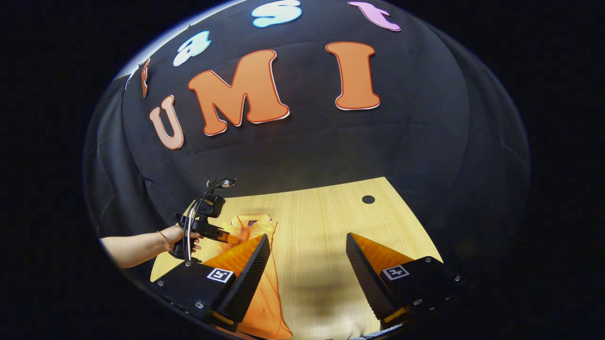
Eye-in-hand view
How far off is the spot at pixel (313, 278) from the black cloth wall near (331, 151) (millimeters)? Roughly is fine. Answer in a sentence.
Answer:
The actual distance between the black cloth wall near (331, 151) and the spot at pixel (313, 278) is close to 485 millimetres.
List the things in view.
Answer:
Gripper fingers, wooden table, orange cloth-like item, hand, black handheld device, letters, black backdrop
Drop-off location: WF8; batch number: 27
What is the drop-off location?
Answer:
WF8
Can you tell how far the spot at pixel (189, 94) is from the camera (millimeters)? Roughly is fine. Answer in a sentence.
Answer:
Judging by eye, the spot at pixel (189, 94) is 384 millimetres from the camera.
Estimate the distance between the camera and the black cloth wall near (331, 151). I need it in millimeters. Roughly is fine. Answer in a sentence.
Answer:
In this image, the depth of the black cloth wall near (331, 151) is roughly 563 millimetres.
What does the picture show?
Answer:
A fisheye view past two gripper fingers of a wooden table with an orange cloth-like item on it, a hand holding a black device at the left, and large colourful letters on a black backdrop.
